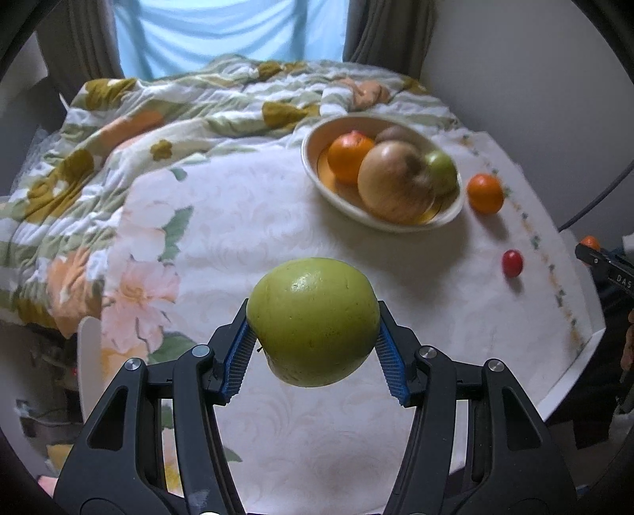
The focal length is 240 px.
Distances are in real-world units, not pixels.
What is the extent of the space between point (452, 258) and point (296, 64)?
3.584 feet

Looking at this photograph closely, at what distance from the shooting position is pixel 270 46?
40.67 inches

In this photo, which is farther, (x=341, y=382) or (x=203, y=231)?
(x=203, y=231)

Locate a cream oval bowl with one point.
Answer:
[452,212]

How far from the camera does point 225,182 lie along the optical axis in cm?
26.7

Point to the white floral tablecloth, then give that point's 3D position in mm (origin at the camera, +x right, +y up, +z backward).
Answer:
(246, 237), at (-67, 4, -230)

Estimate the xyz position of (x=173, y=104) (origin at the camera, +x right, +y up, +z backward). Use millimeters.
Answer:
(-467, 452, -606)

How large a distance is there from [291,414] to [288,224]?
175mm

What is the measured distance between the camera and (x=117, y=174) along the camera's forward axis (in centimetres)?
47.6

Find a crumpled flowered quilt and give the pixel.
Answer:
(119, 138)

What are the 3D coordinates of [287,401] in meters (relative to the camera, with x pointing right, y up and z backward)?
(-0.022, -0.122, -0.158)

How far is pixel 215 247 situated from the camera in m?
0.221

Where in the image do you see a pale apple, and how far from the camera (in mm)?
(394,186), 181 mm

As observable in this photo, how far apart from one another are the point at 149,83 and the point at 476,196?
1.039 metres

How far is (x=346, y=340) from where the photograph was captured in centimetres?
7.7

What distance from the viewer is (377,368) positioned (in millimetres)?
176

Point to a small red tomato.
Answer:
(512, 262)

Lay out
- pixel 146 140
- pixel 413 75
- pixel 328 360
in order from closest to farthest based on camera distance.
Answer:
pixel 328 360 → pixel 146 140 → pixel 413 75

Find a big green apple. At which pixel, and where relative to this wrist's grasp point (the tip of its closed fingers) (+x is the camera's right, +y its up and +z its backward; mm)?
[313, 321], offset (0, 9, 55)

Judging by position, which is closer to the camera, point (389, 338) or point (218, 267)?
point (389, 338)

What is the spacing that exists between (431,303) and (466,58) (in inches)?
47.33

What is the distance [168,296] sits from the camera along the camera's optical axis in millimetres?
191

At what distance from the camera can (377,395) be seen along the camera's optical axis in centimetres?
16.3
